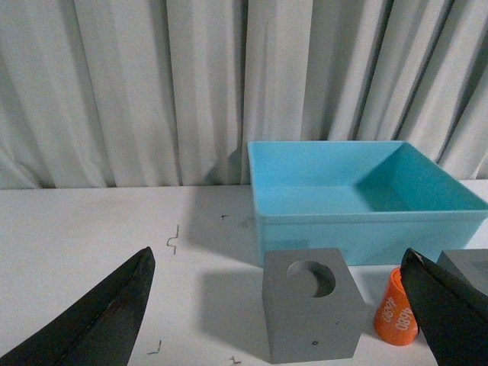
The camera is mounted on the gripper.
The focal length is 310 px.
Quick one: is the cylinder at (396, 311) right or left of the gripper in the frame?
right

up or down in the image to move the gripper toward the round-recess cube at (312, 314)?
down

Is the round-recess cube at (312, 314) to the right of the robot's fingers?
Yes

